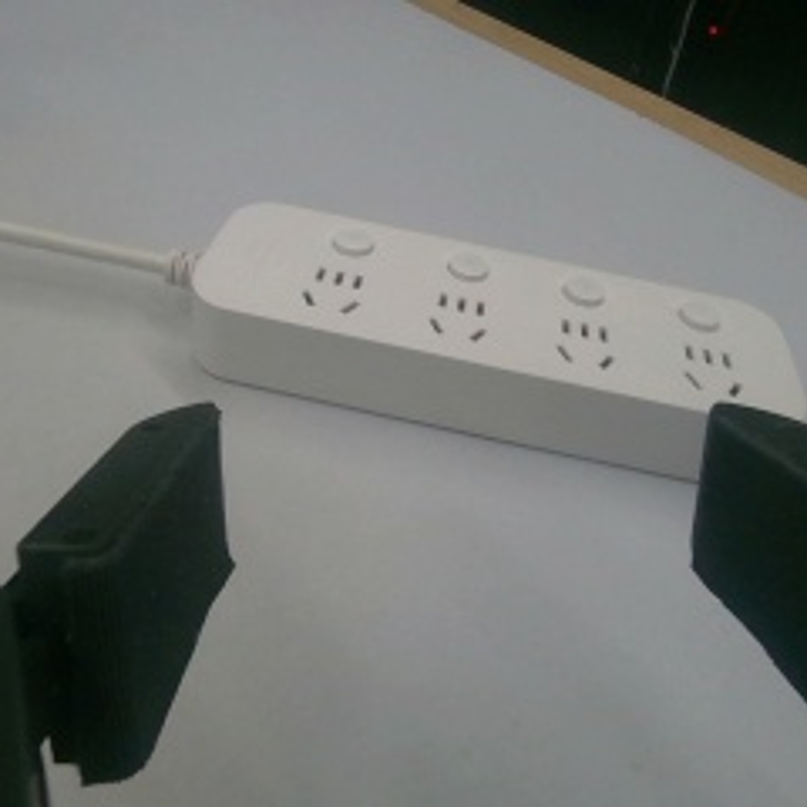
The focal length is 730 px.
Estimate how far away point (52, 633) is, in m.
0.07
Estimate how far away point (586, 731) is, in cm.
17.6
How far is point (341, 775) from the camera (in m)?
0.16
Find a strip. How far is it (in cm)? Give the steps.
Pixel: (492, 331)
Edge pixels: (189, 278), (804, 409)
Size in the image = √((804 - 189)² + (409 - 278)²) = 629 px
True size ≈ 19.4 cm
Depth = focal length · true size / size in the image = 730 · 19.4 / 629 = 22.5 cm
